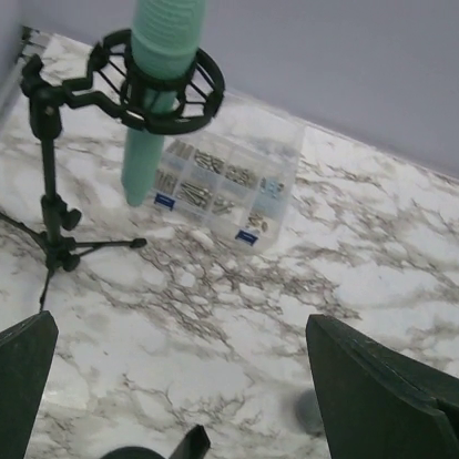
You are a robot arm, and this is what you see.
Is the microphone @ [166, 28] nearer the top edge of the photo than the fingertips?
yes
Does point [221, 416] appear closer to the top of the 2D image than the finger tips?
no
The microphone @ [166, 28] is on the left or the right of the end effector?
left
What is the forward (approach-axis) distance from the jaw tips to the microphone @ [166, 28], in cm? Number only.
19.7
